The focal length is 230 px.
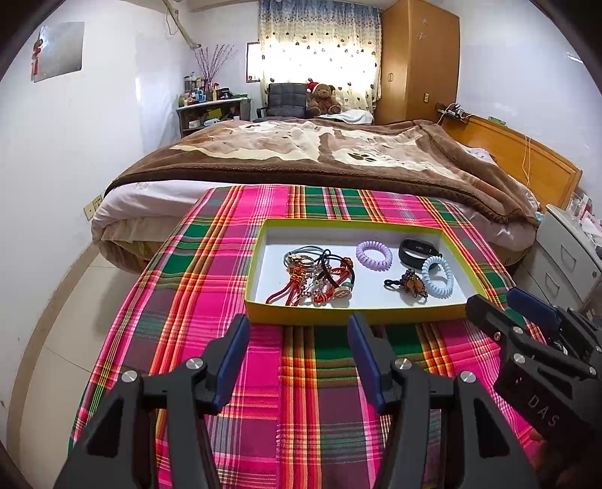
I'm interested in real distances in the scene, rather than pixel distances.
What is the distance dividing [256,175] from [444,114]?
1.91 m

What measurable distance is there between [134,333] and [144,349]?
27 mm

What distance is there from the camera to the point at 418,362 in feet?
0.62

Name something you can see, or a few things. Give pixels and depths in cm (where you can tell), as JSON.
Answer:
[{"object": "brown blanket", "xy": [320, 151]}, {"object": "plaid cloth", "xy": [301, 395], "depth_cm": 16.9}, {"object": "purple coil band", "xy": [373, 256]}, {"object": "black fitness band", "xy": [419, 248]}, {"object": "brown beaded bracelet", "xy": [412, 284]}, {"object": "yellow-rimmed white tray", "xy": [313, 316], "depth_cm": 20.8}]

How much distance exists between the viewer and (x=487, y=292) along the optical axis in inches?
9.91

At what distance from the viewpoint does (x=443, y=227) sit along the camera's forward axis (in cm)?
37.5

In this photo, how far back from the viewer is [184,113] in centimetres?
191.1

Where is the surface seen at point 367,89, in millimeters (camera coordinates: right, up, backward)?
(789, 1909, -2009)

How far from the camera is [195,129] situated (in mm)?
1987

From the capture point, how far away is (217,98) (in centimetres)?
200.9

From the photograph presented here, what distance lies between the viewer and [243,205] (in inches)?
16.15

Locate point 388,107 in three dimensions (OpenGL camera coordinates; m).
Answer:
(0.923, 1.530, -1.836)

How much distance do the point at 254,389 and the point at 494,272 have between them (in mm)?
392

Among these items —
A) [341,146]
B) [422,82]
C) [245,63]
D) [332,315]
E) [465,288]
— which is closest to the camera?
[332,315]

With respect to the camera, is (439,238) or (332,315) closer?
(332,315)

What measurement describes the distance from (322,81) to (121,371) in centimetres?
285.1

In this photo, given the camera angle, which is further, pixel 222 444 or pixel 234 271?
pixel 234 271

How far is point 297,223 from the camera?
12.53 inches
